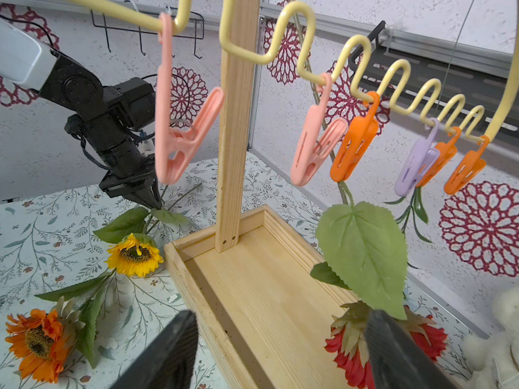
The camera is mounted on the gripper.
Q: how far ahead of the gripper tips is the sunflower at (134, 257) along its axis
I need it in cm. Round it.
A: The sunflower at (134, 257): 28 cm.
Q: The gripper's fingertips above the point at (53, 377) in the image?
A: Yes.
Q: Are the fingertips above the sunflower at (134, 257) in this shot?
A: No.
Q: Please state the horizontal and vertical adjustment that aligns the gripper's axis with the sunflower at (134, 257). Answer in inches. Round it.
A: The gripper should go 10 in left and 9 in down.
